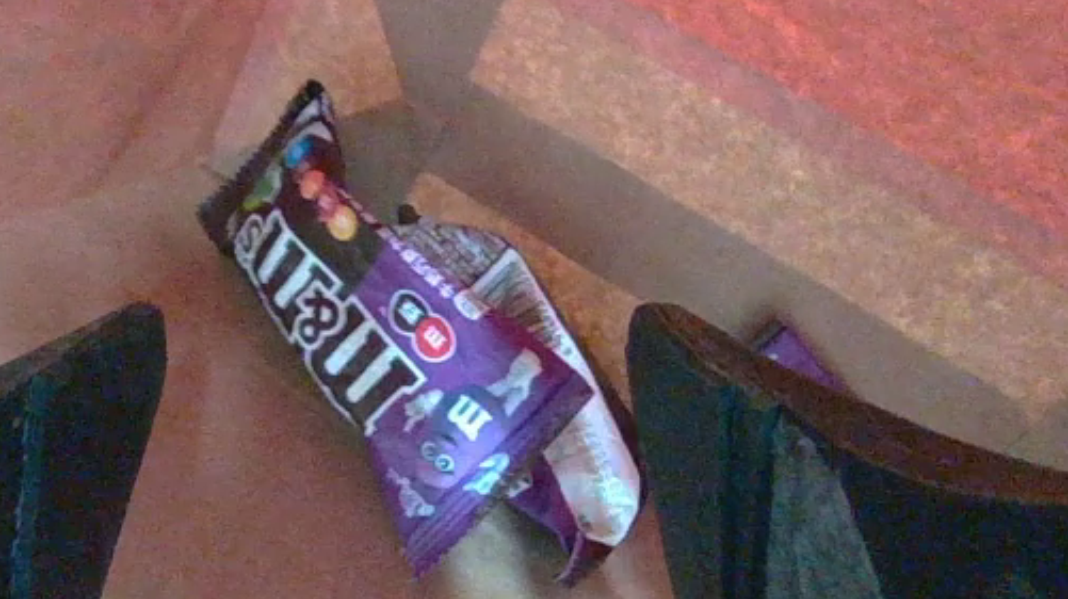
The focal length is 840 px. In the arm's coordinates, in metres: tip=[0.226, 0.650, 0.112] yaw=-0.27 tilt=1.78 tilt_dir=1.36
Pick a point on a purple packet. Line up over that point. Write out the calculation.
Purple packet: pixel (457, 397)
Where the gripper would land: (316, 541)
Gap right in the picture ≈ 0.023 m
Gap up in the picture ≈ 0.016 m
Picture right, in the arm's axes = (cos(yaw), sin(yaw)) = (cos(-0.27), sin(-0.27)) = (0.964, -0.267)
Picture up, in the arm's axes = (-sin(yaw), cos(yaw)) = (0.267, 0.964)
Move = gap right × picture right + gap up × picture up = 0.023 × (0.964, -0.267) + 0.016 × (0.267, 0.964) = (0.026, 0.009) m
Target = tip + move = (0.226, 0.650) + (0.026, 0.009) = (0.252, 0.659) m
Length of the move = √(0.026² + 0.009²) = 0.028 m
Already lined up (within 0.02 m)? 0.028 ≥ 0.02, so no
